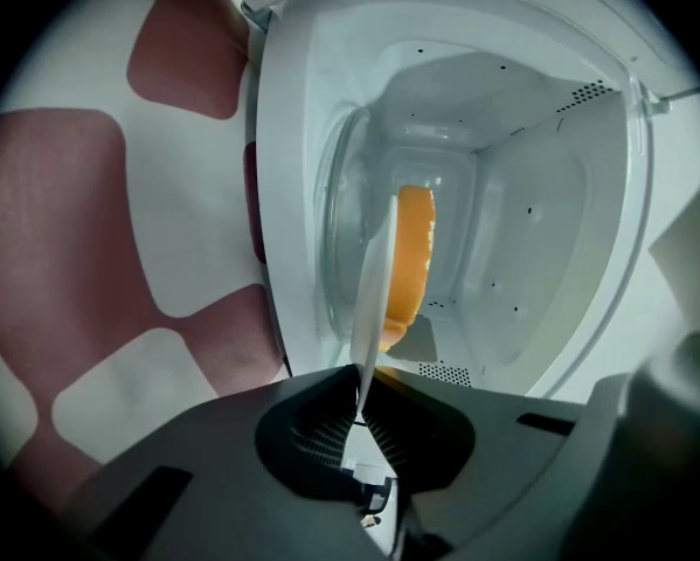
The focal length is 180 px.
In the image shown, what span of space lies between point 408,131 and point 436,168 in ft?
0.26

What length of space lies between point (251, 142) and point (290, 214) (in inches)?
2.10

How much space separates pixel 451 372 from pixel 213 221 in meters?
0.26

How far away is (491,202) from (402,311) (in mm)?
272

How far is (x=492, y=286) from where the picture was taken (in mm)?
216

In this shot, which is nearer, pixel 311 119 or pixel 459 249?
pixel 311 119

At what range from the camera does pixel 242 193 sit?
8.3 cm

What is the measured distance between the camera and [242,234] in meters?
0.09

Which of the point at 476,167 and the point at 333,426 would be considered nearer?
the point at 333,426

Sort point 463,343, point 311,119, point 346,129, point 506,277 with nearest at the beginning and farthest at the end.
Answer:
point 311,119 < point 346,129 < point 506,277 < point 463,343

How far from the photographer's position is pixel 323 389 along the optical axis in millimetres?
75

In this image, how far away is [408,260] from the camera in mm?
89

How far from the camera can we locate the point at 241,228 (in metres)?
0.09

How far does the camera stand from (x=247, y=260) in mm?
96

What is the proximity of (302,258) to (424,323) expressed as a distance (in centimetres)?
23.7

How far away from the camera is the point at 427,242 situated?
3.47 inches

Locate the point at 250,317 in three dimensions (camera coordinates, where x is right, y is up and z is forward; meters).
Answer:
(-0.063, -0.024, 0.104)

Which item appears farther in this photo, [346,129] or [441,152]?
[441,152]

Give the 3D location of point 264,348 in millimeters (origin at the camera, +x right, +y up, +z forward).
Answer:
(-62, -50, 118)

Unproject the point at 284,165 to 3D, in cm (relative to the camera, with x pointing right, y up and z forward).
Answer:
(-3.2, 5.5, 7.3)

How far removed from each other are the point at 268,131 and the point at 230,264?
2.80 inches

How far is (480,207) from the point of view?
0.24 metres

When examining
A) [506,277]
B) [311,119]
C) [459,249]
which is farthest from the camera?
[459,249]
